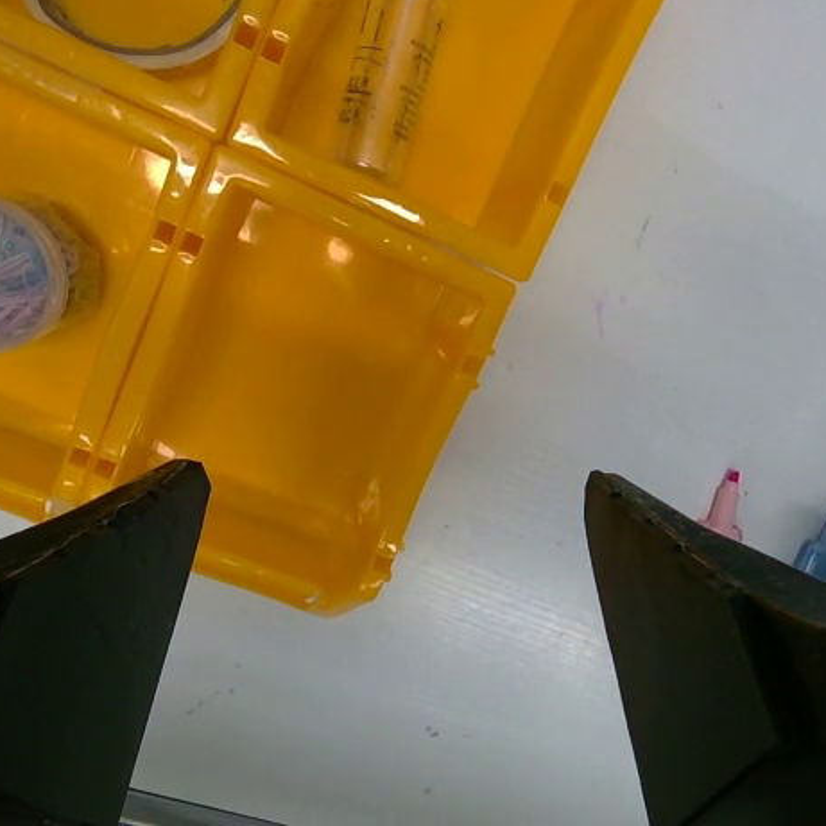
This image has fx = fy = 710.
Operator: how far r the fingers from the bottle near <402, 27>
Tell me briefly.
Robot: I estimate 216 millimetres.
